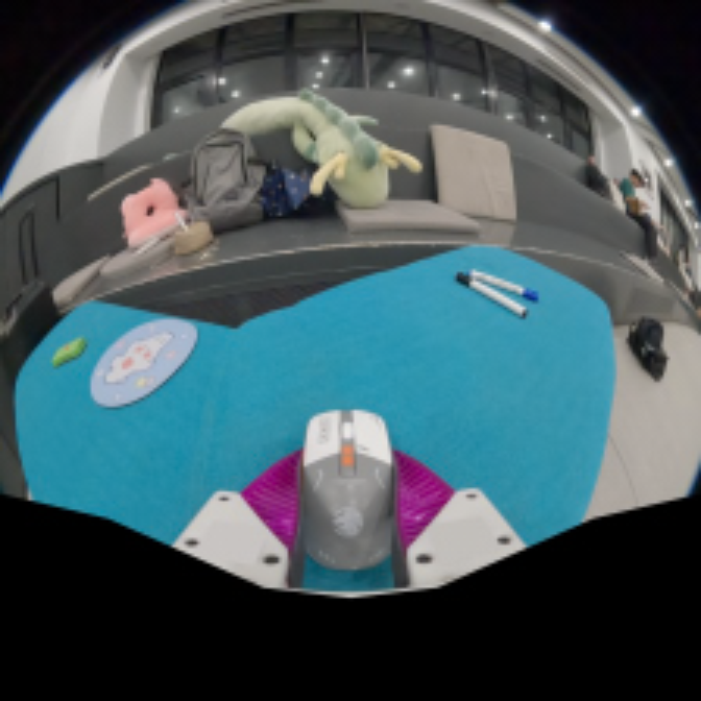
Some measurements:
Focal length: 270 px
Give a pixel on a grey sofa, and its distance along the optical axis in millimeters. Don't guess: give "N/A" if it isn't shown.
(549,183), 1079 millimetres
What's the z-distance of pixel (486,139) from the camera (millimeters)?
916
Pixel (195,151) vs the teal mat located at (470,392): is the first one farther from the camera? Write 1 for yes and 0 for no. Don't guess: give "N/A" if it isn't shown.
1
Give a pixel on a backpack, and its distance along the optical axis in millimeters. Don't guess: give "N/A" if it isn't shown.
(226,173), 798 millimetres
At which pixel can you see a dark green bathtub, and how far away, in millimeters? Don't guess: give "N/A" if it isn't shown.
N/A
